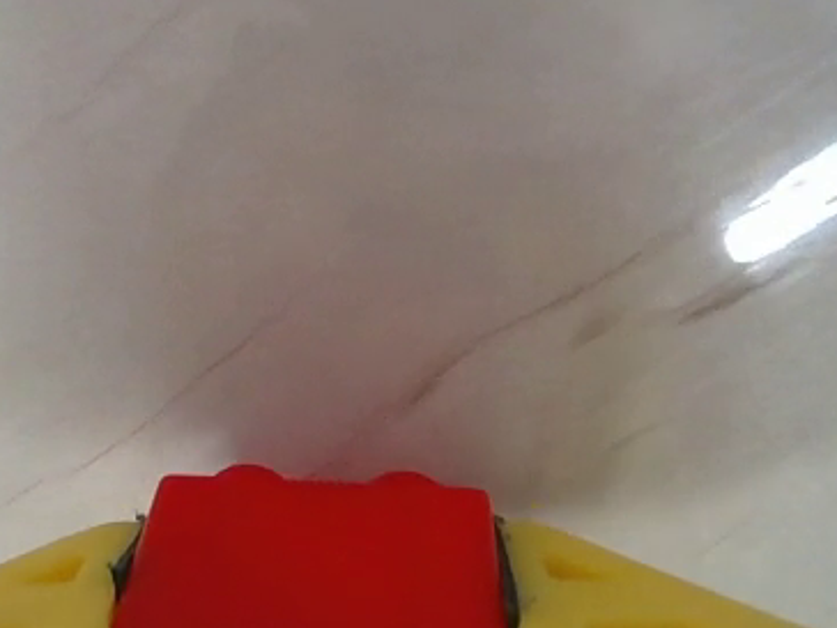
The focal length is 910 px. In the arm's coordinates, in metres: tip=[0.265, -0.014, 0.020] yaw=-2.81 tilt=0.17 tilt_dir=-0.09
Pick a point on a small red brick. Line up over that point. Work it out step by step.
Small red brick: at (311, 624)
Where the gripper would land: (314, 576)
Offset right in the picture ≈ 0.003 m
Offset up in the picture ≈ 0.012 m, ignoring height (the point only appears below the landing spot because of the viewpoint)
Picture right, in the arm's axes = (cos(yaw), sin(yaw)) = (cos(-2.81), sin(-2.81)) = (-0.946, -0.326)
Picture up, in the arm's axes = (-sin(yaw), cos(yaw)) = (0.326, -0.946)
Move = offset right * picture right + offset up * picture up = 0.003 * (-0.946, -0.326) + 0.012 * (0.326, -0.946) = (0.001, -0.012) m
Target = tip + move = (0.265, -0.014) + (0.001, -0.012) = (0.266, -0.026) m
Distance to move = sqrt(0.001^2 + (-0.012)^2) = 0.012 m
Lined up to begin with (within 0.02 m)? 0.012 < 0.02, so yes
